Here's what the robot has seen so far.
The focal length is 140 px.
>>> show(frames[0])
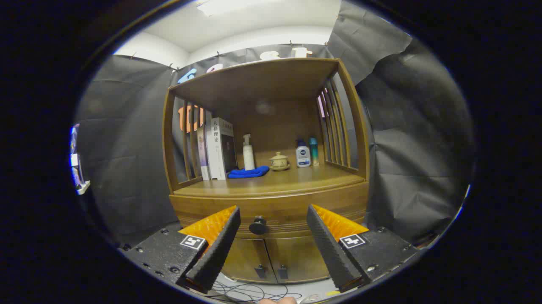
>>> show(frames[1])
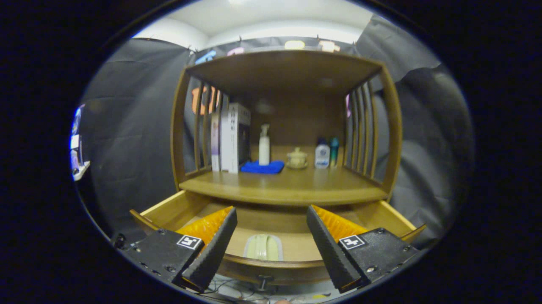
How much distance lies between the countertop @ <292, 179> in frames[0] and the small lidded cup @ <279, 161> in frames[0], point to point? 17.3 centimeters
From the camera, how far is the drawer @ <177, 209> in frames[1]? 24.6 centimeters
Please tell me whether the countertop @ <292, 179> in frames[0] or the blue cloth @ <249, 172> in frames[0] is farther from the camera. The blue cloth
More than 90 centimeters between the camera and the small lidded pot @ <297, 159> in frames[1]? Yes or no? No
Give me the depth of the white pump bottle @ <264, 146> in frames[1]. 55.2 centimeters
